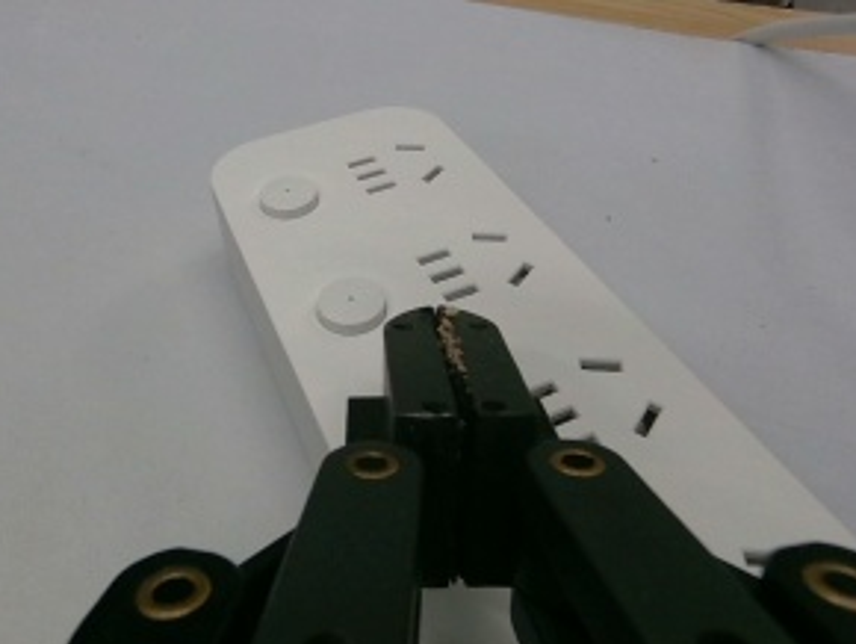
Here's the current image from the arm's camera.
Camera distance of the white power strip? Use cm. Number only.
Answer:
14.8
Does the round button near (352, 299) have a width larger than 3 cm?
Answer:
nope
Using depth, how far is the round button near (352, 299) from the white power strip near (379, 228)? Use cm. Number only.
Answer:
2.5
